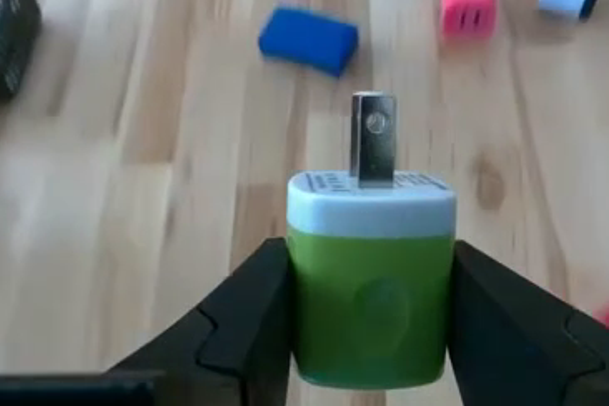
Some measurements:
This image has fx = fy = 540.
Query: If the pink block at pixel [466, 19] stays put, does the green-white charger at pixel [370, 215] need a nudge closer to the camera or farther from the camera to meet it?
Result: farther
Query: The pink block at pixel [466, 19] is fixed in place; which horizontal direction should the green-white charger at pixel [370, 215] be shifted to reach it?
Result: right
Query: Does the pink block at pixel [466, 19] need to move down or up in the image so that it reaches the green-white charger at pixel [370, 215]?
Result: down
